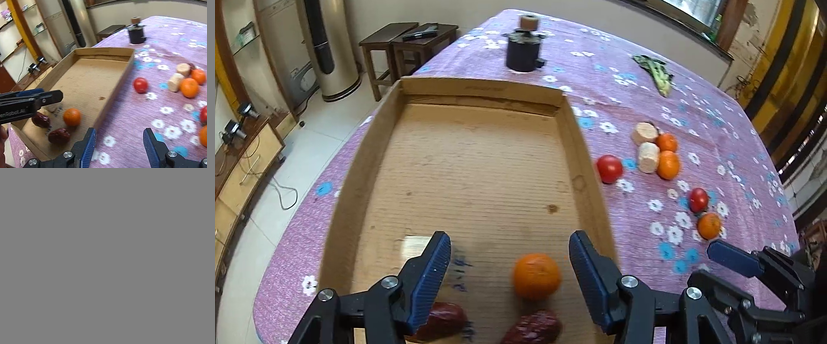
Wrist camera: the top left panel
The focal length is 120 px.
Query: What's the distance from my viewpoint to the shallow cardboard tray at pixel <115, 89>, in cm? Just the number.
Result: 22.0
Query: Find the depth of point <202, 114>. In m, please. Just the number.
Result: 0.139
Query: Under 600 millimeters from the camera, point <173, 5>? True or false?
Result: false
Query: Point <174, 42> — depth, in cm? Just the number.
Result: 34.8
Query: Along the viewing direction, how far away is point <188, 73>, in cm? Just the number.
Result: 21.7
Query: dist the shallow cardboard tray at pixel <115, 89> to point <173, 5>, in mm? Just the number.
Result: 1307
